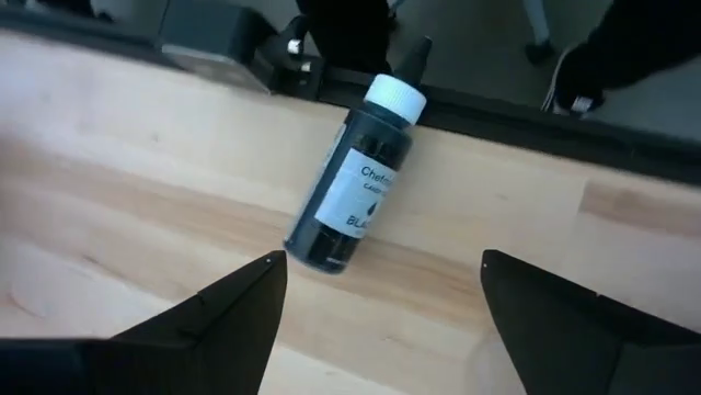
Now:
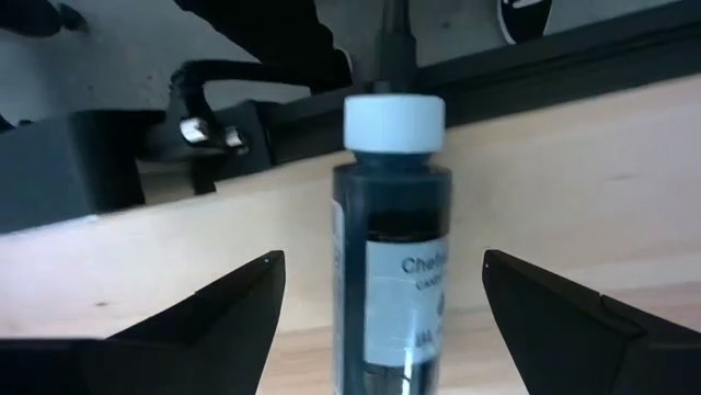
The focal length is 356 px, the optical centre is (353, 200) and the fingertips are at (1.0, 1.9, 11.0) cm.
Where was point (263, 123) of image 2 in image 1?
[323, 73]
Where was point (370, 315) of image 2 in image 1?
[331, 191]
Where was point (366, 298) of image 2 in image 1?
[333, 180]
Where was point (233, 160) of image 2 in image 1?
[295, 85]
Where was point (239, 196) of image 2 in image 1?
[286, 109]
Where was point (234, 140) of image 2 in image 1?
[306, 67]
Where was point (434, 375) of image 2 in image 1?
[347, 248]
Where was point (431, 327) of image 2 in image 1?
[360, 218]
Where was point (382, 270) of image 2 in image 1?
[350, 167]
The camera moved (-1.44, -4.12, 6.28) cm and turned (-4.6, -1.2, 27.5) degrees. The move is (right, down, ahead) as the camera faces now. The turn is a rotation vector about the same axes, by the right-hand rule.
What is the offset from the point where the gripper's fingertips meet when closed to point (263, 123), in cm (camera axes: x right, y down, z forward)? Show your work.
Match in image 1: (323, 73)
Lens distortion: small
Corrected for the turn = (323, 73) rotated by (4.6, 1.2, -27.5) degrees = (266, 69)
Shift in y = 69 - 123 = -54 px
Pixels from centre = 69 - 200 = -131 px
Depth = (focal length * move down - pixels from centre * move ahead) / shift = (356 * (-4.12) - (-131) * 6.28) / (-54) = (-1466.72 - (-822.68)) / (-54) = -644.04 / (-54) = 11.9 cm
Right of the camera = (x - centre x) * depth / focal length = (263 - 353) * 11.9 / 356 = -3.0 cm
Down from the camera = (y - centre y) * depth / focal length = (123 - 200) * 11.9 / 356 = -2.6 cm
Offset = (right, down, depth) - fingertips = (-3.0, -2.6, 11.9) - (1.0, 1.9, 11.0) = (-4.0, -4.5, 0.9) cm
Between the fingers? no
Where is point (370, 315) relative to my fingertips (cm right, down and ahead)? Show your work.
Match in image 1: (331, 191)
Lens distortion: small
Corrected for the turn = (331, 191) rotated by (4.6, 1.2, -27.5) degrees = (330, 173)
Shift in y = 173 - 315 = -142 px
Pixels from centre = 173 - 200 = -27 px
Depth = (focal length * move down - pixels from centre * move ahead) / shift = (356 * (-4.12) - (-27) * 6.28) / (-142) = (-1466.72 - (-169.56)) / (-142) = -1297.16 / (-142) = 9.1 cm
Right of the camera = (x - centre x) * depth / focal length = (370 - 353) * 9.1 / 356 = 0.4 cm
Down from the camera = (y - centre y) * depth / focal length = (315 - 200) * 9.1 / 356 = 2.9 cm
Offset = (right, down, depth) - fingertips = (0.4, 2.9, 9.1) - (1.0, 1.9, 11.0) = (-0.6, 1.0, -1.9) cm
Between the fingers? yes
